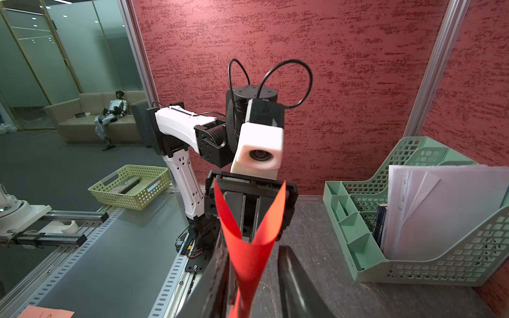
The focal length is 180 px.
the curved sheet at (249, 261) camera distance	73mm
